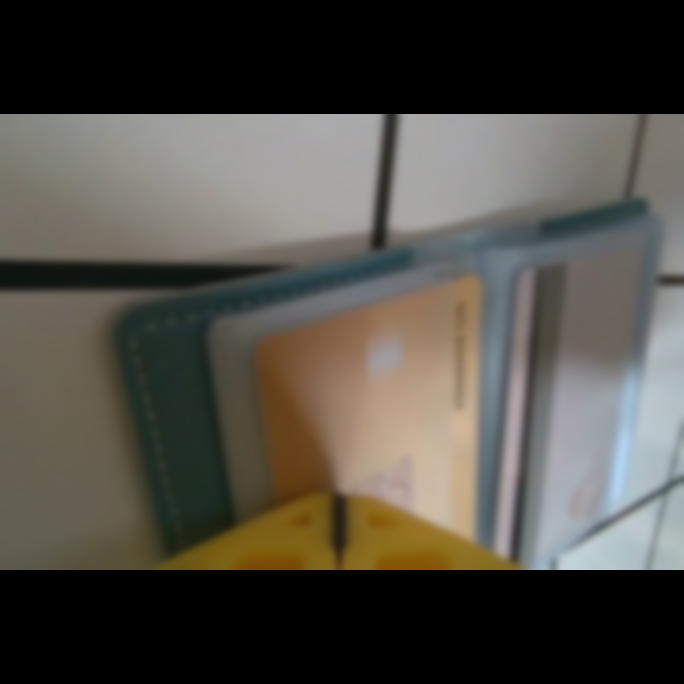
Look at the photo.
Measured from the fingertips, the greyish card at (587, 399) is 9 cm away.
